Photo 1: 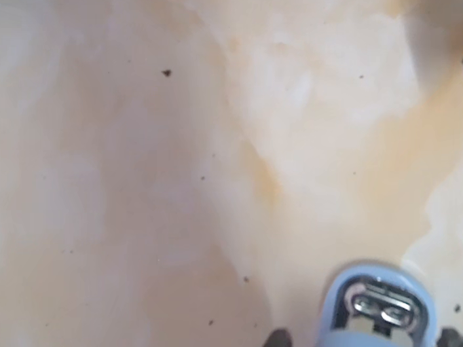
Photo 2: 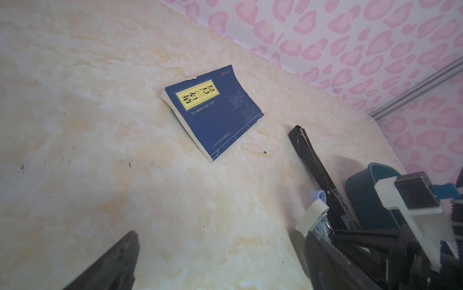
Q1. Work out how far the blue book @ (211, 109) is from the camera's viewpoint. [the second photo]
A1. The depth of the blue book @ (211, 109) is 31 centimetres.

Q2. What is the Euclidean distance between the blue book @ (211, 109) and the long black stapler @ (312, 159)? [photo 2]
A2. The distance separating the blue book @ (211, 109) and the long black stapler @ (312, 159) is roughly 23 centimetres.

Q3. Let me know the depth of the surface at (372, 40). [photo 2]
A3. The range from the camera to the surface at (372, 40) is 58 centimetres.

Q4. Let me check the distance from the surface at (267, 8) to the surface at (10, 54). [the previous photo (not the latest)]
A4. The straight-line distance between the surface at (267, 8) and the surface at (10, 54) is 7 centimetres.

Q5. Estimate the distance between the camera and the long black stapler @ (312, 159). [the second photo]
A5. The camera is separated from the long black stapler @ (312, 159) by 38 centimetres.

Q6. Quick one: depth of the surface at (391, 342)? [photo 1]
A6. The photo places the surface at (391, 342) at a depth of 8 centimetres.

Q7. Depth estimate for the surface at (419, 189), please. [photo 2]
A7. The surface at (419, 189) lies at roughly 21 centimetres from the camera.

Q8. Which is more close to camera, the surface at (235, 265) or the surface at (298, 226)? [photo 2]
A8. Between the surface at (235, 265) and the surface at (298, 226), the one closer to the camera is the surface at (235, 265).

